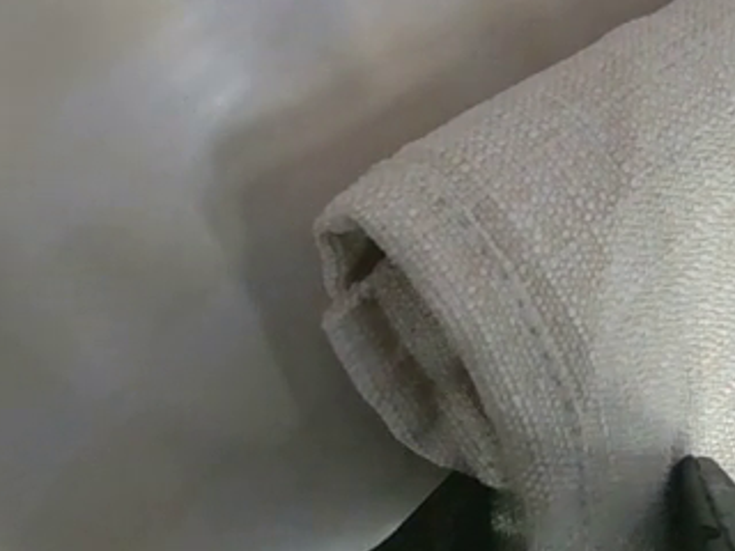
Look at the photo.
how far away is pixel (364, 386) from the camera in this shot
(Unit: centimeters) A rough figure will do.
12
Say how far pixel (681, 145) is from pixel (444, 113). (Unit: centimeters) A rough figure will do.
3
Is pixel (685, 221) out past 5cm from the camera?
Yep
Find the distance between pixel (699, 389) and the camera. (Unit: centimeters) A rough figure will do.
13
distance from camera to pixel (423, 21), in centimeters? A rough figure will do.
12
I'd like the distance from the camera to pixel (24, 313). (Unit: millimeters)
104
